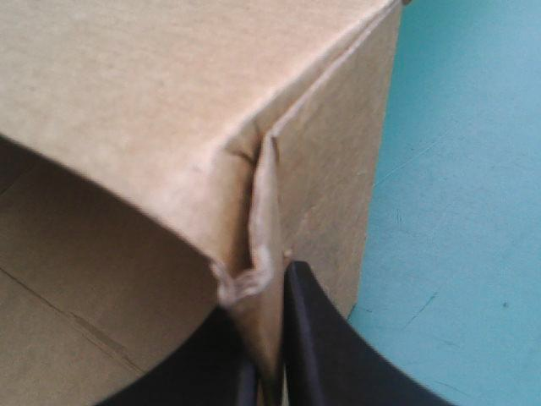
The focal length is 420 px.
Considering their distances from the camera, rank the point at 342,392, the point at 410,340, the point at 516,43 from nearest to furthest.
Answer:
the point at 342,392 → the point at 410,340 → the point at 516,43

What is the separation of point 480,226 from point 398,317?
0.245 ft

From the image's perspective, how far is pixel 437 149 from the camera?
0.282 meters

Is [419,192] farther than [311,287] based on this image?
Yes

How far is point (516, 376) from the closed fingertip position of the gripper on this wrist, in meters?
0.158

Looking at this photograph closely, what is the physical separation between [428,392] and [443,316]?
0.181 metres

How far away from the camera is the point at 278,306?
86 mm

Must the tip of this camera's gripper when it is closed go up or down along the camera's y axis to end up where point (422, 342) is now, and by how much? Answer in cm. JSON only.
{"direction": "down", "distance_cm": 5.1}

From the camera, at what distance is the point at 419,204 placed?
26.2 cm

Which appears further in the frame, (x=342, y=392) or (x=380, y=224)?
(x=380, y=224)

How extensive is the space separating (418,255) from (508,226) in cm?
5.5

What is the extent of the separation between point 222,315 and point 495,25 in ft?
1.152

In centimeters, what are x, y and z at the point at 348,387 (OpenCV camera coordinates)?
(1.2, 3.1, 6.4)

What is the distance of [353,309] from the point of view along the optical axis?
23.7 cm

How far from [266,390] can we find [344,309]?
0.137 meters

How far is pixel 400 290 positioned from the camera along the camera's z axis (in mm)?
236

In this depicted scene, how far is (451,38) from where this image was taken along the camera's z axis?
1.113ft

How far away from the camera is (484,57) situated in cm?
32.0

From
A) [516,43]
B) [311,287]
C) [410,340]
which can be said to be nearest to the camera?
[311,287]

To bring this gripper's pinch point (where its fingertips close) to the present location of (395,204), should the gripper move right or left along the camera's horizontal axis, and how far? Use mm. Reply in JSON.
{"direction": "right", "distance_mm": 78}

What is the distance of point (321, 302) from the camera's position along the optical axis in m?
0.096

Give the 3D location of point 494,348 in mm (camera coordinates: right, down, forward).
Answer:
(114, 84, 214)

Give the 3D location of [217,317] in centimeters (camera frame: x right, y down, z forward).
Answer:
(-1.1, 2.8, 8.7)

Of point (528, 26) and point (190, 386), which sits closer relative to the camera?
point (190, 386)

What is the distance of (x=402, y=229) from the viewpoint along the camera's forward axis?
255 millimetres

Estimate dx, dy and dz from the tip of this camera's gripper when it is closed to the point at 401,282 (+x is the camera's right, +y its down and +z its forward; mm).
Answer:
(74, 24, 116)
